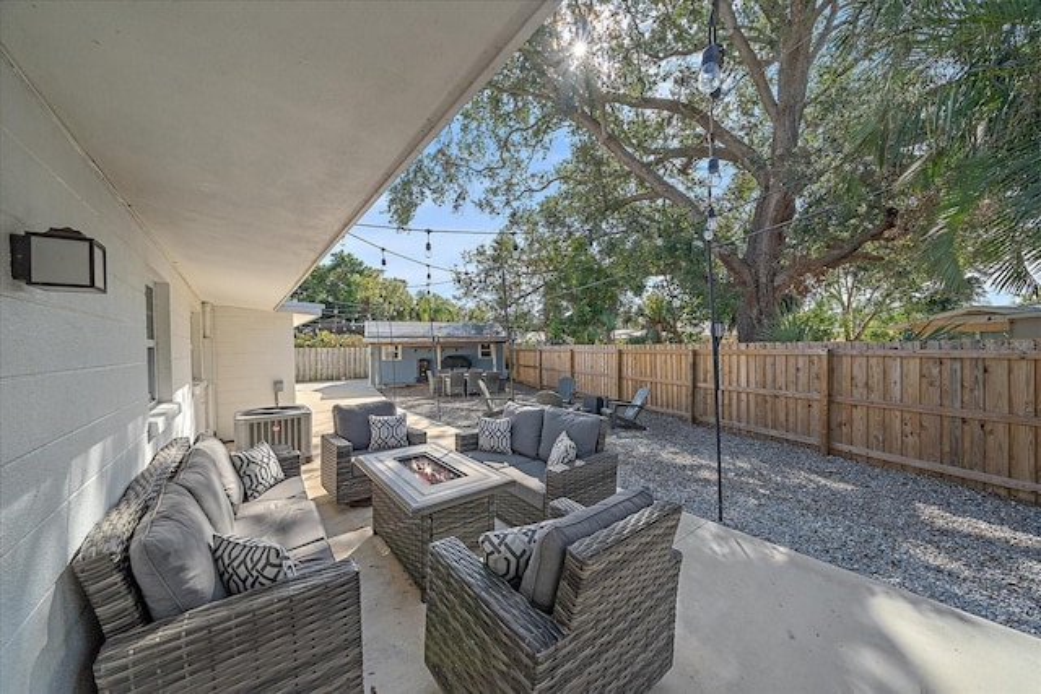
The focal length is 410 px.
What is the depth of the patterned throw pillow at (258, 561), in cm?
192.3
